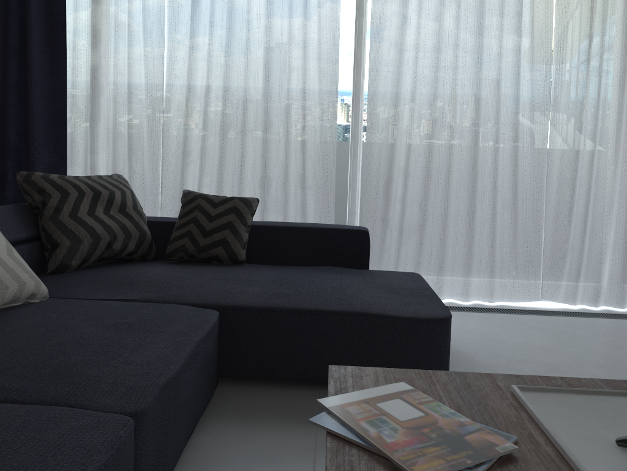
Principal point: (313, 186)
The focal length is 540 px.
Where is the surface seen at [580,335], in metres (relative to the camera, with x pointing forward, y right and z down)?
(2.78, 1.37, 0.76)

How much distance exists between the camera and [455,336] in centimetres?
268

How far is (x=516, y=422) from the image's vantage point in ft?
3.38

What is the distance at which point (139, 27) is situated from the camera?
346 centimetres

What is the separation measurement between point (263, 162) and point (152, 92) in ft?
2.76

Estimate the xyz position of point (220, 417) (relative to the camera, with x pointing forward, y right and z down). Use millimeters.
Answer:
(1729, -297, 737)

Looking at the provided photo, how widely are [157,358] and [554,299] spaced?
2.72 meters

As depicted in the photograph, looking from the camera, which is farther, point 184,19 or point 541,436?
point 184,19

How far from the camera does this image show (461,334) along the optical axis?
2.71 metres

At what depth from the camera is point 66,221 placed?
237 cm

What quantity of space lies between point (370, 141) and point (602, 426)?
245 centimetres

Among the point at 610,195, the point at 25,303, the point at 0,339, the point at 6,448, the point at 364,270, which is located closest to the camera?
the point at 6,448

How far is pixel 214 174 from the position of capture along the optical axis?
3467mm

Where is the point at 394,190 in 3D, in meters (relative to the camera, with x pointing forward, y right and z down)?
(3.38, 0.51, 0.02)

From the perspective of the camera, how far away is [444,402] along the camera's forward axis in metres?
1.11

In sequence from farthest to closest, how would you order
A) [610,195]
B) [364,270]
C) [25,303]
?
[610,195]
[364,270]
[25,303]

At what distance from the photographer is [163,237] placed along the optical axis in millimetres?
2814

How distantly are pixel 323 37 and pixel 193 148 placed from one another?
108 centimetres

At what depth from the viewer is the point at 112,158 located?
11.3ft

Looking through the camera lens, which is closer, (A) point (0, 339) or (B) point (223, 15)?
(A) point (0, 339)

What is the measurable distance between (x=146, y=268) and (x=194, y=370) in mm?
965

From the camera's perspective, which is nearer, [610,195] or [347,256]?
[347,256]

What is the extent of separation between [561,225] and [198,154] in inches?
91.1
